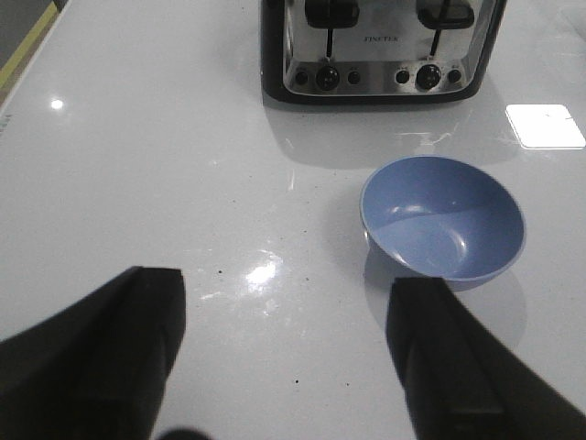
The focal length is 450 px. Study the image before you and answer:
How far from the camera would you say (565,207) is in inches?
17.64

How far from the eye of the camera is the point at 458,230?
419mm

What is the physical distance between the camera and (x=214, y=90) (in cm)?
56.9

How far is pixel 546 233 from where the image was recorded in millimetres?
428

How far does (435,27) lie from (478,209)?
182 mm

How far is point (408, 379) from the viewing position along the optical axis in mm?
95

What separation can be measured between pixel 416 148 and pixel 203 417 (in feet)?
1.12

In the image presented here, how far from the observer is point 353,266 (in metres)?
0.40

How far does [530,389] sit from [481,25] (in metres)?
0.47

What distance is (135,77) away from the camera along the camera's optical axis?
58.5 cm

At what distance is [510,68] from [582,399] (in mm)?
426

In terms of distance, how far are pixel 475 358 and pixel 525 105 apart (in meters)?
0.55

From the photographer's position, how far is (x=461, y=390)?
0.245ft

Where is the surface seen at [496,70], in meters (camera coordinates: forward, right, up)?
(0.599, 0.268, 0.171)

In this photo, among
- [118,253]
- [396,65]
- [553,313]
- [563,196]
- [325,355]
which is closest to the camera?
[325,355]

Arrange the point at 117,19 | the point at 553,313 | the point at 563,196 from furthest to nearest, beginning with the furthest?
the point at 117,19 > the point at 563,196 > the point at 553,313

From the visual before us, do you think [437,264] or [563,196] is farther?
[563,196]

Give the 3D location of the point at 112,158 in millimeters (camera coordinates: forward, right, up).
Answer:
(490, -197, 45)

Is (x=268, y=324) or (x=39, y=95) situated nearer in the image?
(x=268, y=324)

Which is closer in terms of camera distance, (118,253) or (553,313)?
(553,313)

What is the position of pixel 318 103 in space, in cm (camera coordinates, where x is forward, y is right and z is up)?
(52.6, 2.9, 11.3)

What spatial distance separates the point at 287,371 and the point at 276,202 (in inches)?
6.60

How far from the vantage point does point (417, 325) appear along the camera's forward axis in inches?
3.59
